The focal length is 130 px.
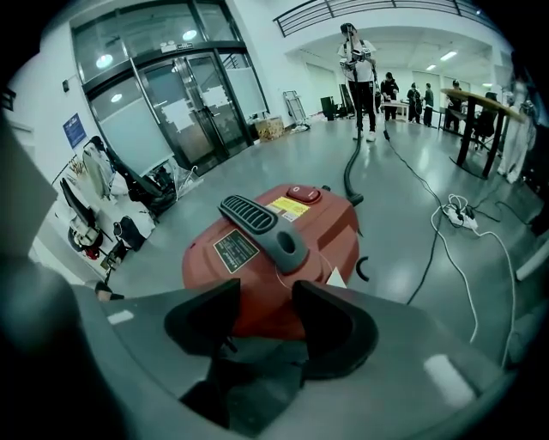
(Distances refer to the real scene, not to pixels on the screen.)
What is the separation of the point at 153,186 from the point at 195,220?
1.232m

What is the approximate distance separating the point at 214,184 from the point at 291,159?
1116 mm

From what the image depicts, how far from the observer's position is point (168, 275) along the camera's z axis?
757 millimetres

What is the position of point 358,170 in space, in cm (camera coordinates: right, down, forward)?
(72.6, -38.6, 95.4)

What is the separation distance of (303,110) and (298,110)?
6.54 inches

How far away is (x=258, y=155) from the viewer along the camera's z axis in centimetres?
213.2

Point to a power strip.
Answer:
(460, 215)

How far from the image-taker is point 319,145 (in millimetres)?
1666

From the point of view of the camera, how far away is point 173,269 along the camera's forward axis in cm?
79.0

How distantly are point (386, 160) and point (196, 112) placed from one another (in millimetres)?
3126

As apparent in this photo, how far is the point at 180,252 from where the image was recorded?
0.911m

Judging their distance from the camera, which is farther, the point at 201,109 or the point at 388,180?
the point at 201,109

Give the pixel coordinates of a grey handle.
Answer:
(262, 226)

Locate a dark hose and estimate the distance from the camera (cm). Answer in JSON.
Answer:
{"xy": [346, 180], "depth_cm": 83.6}

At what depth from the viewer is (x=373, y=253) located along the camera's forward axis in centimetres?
47.5

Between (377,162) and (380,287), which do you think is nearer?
(380,287)

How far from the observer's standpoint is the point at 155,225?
4.805 feet

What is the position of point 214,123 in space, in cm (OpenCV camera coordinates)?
(-122.2, -193.0, 223.1)

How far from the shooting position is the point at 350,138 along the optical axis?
1.613 metres

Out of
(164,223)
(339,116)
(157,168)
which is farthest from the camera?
(339,116)

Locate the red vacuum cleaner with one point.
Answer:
(275,250)
